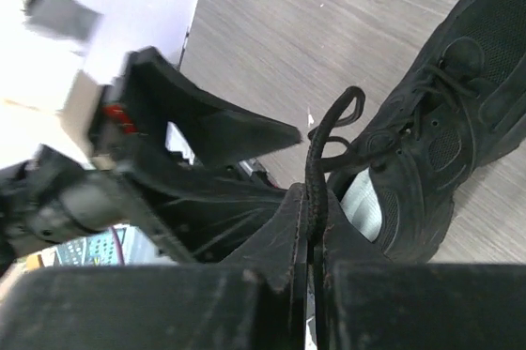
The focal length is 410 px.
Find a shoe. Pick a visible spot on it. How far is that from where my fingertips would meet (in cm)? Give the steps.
Where the fingertips would meet: at (313, 190), depth ≈ 14.9 cm
Shoe: at (484, 88), depth ≈ 25.4 cm
Ahead = object depth - fingertip depth = 25.4 - 14.9 = 10.5 cm
Right of the fingertips ≈ 10.5 cm
Down from the fingertips ≈ -5.2 cm
Straight-line distance = √(ahead² + right² + down²) = √(10.5² + 10.5² + (-5.2)²) = 15.7 cm
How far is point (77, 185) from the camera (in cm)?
22.4
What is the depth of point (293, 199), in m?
0.119
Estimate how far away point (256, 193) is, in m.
0.229
